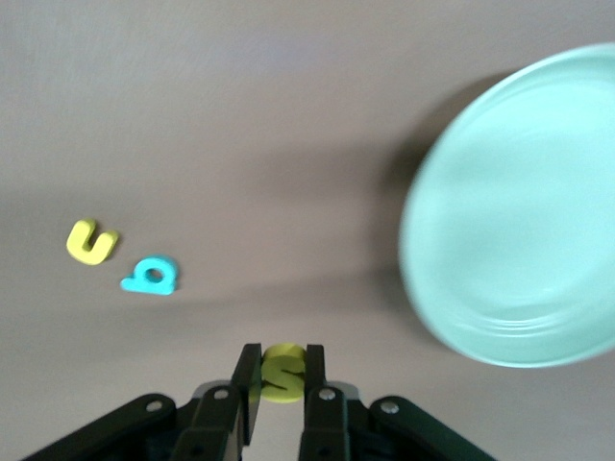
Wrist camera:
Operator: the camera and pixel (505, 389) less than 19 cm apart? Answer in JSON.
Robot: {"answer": false}
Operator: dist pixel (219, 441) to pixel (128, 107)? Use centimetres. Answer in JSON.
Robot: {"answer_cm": 18.7}
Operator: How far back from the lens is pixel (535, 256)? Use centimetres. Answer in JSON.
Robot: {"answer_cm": 25.1}
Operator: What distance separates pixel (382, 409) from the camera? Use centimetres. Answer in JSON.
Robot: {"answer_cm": 10.8}
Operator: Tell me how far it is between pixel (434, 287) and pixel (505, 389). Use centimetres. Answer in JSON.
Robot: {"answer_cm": 12.2}
